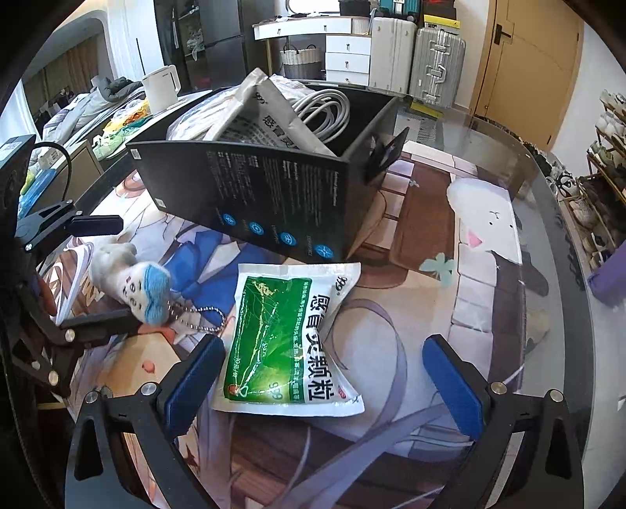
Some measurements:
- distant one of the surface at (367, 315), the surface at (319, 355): surface at (367, 315)
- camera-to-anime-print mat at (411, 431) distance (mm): 91
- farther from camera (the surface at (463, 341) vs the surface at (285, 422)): surface at (463, 341)
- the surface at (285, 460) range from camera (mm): 84
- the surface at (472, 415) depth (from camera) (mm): 57
